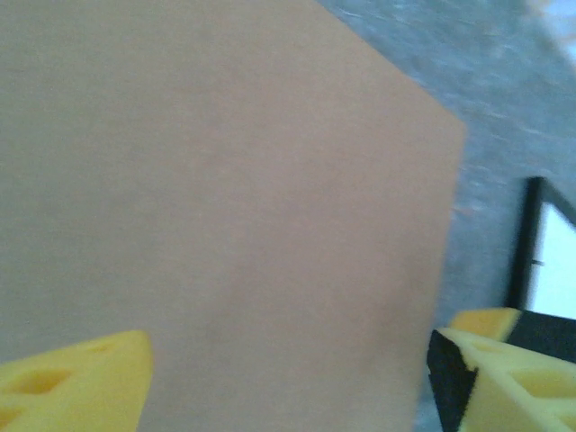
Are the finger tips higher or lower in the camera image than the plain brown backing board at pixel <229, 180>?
In the camera image, the finger tips appear lower than the plain brown backing board at pixel <229, 180>.
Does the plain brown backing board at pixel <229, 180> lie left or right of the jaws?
Confirmed: left.
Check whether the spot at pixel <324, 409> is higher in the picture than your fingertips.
No.
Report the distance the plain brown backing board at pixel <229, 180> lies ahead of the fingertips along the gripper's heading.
4.0 in ahead.
